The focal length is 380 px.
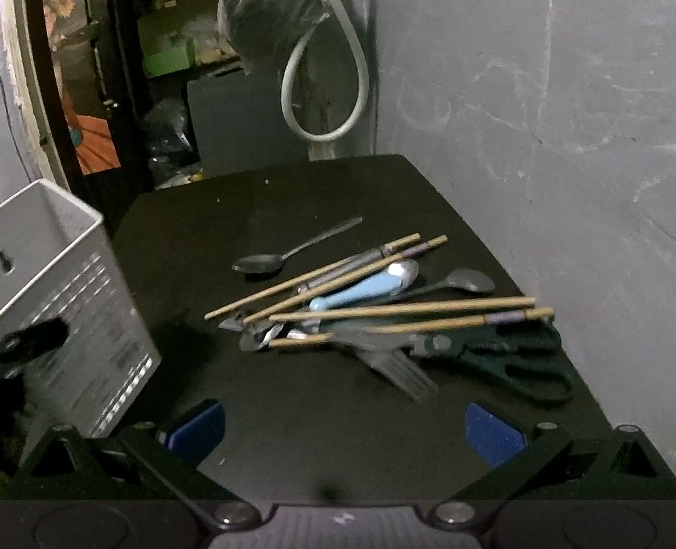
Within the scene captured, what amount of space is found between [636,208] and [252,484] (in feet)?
1.060

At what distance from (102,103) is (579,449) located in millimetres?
1920

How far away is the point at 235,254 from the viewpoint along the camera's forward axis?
44.4cm

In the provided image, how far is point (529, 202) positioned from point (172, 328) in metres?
0.372

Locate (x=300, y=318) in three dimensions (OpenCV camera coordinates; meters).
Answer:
(-0.033, 0.038, 0.329)

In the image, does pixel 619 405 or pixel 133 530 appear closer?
pixel 133 530

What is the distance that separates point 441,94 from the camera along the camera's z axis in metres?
0.465

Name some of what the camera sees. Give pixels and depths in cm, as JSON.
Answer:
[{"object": "plastic bag", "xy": [264, 10], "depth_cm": 57.8}, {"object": "blue-handled spoon", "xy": [366, 287], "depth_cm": 34.9}, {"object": "metal spoon", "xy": [262, 262], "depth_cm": 41.5}, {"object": "black table", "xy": [290, 198], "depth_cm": 55.4}, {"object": "grey wall", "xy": [569, 137], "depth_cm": 24.8}, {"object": "fork", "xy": [401, 374], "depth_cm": 27.8}]

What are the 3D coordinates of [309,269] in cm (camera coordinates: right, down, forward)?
(-3.1, -0.6, 40.7)

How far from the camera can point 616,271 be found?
223mm

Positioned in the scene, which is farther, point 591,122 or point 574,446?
point 591,122

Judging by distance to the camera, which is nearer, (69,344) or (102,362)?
(69,344)

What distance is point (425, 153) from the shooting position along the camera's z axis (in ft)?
1.889

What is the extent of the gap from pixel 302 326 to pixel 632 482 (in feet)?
0.960

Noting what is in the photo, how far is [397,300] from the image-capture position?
0.355 metres

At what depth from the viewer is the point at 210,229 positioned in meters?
0.503

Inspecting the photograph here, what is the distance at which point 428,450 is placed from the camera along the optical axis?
0.233 meters

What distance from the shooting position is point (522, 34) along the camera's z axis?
0.261m
